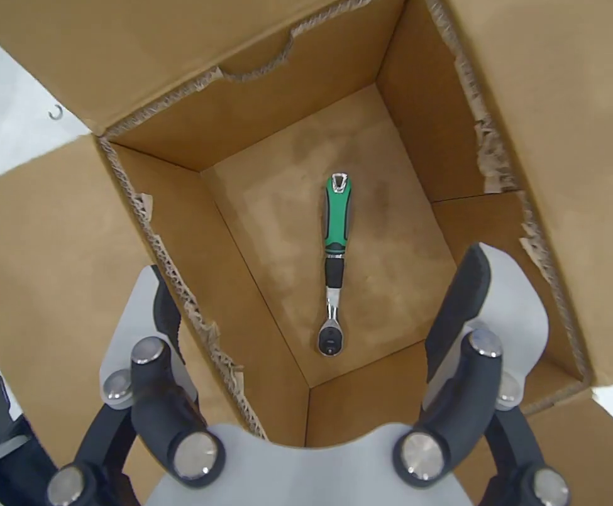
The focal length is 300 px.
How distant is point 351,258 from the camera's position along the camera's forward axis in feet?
1.156

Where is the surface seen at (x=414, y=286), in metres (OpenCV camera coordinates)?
(0.125, 0.044, 0.350)

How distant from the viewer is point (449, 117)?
0.703 feet

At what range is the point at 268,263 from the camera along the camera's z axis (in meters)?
0.362

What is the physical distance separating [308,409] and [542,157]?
1.051 feet

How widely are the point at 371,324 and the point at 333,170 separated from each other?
0.603 ft

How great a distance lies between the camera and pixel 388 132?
1.081 ft

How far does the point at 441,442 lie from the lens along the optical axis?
6.0 centimetres

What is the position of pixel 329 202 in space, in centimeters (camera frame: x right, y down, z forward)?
(2.5, -4.9, 32.1)

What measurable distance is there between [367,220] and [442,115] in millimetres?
146

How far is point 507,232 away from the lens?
0.214 m

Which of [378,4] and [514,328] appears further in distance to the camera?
[378,4]

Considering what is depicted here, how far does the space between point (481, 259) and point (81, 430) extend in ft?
0.846

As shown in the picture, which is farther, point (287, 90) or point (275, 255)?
point (275, 255)

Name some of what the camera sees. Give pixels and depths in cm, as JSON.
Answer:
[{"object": "box", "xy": [294, 87], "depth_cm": 25.3}, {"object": "green-handled ratchet", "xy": [334, 256], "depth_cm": 33.1}]

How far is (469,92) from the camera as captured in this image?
18.0cm

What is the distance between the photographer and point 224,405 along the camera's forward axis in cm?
21.1

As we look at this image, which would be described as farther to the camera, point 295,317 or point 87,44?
point 295,317
